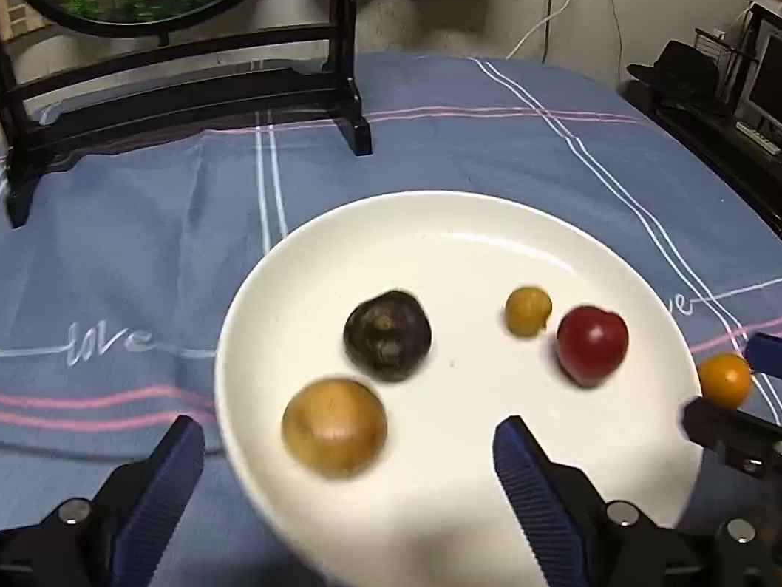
**Question:** If I flick the black stand at (174, 103) sideways toward whichever left-or-right border of the image is farthest, does it go left or right?
**Answer:** Right.

**Question:** In the image, which direction should the small orange fruit at (724, 380) be nudged to increase its distance from the tan round fruit at (334, 426), right or left?
**Answer:** Right.

**Question:** Which side of the tan round fruit at (334, 426), left or right, should a spoon go if it must sit between the tan round fruit at (334, 426) and the small yellow-green fruit at (526, 312) in the picture?
**Answer:** Right.

**Question:** With the camera looking straight north, which compass direction, west or east, leads from the dark purple fruit at (386, 336) toward the small orange fruit at (724, 380)?
**Answer:** East.

